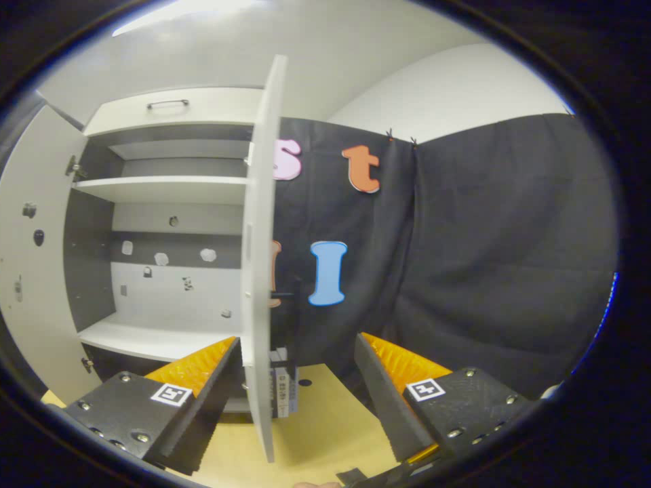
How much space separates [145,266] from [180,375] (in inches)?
21.04

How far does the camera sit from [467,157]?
644mm

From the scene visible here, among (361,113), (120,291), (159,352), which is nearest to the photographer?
(159,352)

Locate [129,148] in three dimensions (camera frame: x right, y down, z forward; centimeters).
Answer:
(-43.0, -25.8, 29.5)

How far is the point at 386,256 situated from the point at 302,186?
39.8 cm

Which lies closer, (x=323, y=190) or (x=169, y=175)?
(x=169, y=175)

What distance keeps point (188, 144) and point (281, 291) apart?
52.9 centimetres

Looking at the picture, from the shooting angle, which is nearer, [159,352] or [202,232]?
[159,352]

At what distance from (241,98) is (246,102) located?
0.062ft

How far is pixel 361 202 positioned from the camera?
0.77 m

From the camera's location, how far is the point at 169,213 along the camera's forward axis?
0.46m

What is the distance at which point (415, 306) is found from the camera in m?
0.70

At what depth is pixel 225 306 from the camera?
0.51 metres

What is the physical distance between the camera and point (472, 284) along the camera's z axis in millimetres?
546

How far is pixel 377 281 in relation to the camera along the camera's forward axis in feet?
2.43

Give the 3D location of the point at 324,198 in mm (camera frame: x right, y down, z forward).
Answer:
(-1, -171, 717)

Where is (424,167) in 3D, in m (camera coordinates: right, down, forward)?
(0.439, -0.373, 0.820)

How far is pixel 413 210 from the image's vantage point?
82.6cm

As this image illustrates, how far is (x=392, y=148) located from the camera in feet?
2.76

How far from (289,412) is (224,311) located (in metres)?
0.35

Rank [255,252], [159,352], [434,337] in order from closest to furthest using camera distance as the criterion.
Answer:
[255,252] → [159,352] → [434,337]

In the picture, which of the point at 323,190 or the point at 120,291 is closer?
the point at 120,291

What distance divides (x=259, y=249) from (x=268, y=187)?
4.8cm
